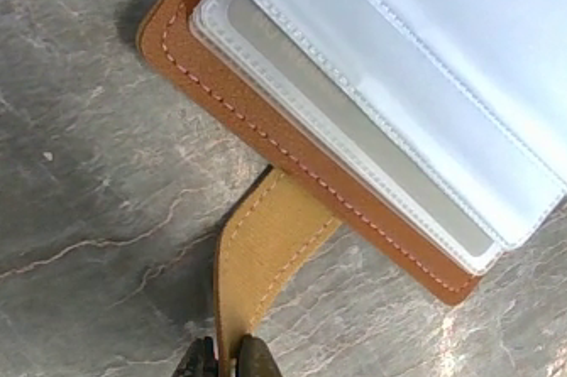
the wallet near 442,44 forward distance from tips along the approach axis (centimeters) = 3
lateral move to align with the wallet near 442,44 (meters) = 0.04 to the right
